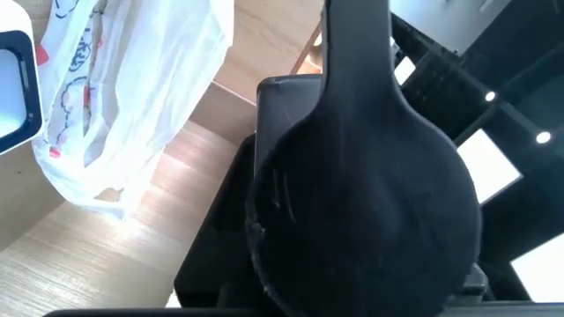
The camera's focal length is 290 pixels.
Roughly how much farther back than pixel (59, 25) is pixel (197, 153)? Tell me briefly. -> by 0.479 meters
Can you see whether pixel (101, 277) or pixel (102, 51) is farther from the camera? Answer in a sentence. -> Pixel (101, 277) is deeper.
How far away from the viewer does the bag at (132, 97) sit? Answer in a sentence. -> It's about 0.427 meters away.
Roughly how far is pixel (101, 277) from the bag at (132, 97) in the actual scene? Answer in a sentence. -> That's roughly 0.274 meters.
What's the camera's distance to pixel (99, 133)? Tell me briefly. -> Looks like 0.441 meters.
